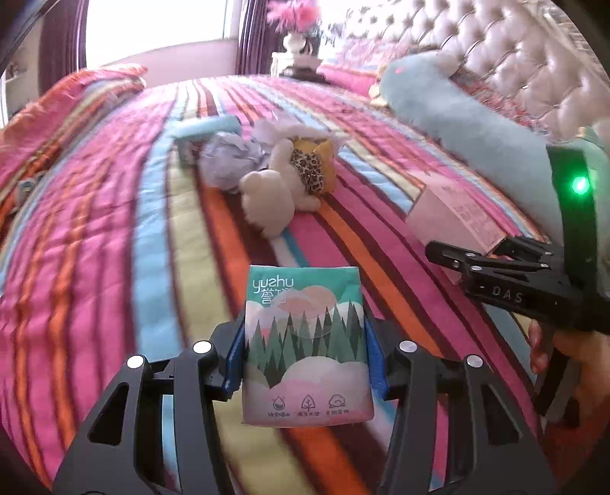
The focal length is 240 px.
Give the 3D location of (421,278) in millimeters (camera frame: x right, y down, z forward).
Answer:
(102, 27, 187)

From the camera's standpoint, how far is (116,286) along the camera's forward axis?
139 millimetres

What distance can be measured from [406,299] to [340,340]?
0.105 m

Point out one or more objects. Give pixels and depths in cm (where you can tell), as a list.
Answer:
- crumpled grey paper ball [229, 160]: 19.6 cm
- tufted headboard [496, 50]
- small teal box [206, 130]: 23.7 cm
- pink box [454, 213]: 15.3 cm
- green tissue pack [305, 343]: 8.8 cm
- plush rabbit [282, 183]: 17.6 cm

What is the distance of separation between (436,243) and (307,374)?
0.141 m

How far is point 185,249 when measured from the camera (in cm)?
17.5

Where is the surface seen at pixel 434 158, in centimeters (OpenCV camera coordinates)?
(27.3, -18.7, 41.7)

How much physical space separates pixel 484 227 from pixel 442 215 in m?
0.043

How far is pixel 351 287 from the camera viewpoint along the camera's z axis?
0.340 feet

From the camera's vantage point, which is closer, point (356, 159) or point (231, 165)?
point (231, 165)

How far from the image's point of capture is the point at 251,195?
163mm

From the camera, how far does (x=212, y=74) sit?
181.0cm

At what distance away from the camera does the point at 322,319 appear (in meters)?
0.094

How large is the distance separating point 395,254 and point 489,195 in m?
0.337

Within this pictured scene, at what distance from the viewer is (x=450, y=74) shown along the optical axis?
523 mm

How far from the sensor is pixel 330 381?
80 millimetres

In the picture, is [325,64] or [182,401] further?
[325,64]

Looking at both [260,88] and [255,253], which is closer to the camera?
[255,253]
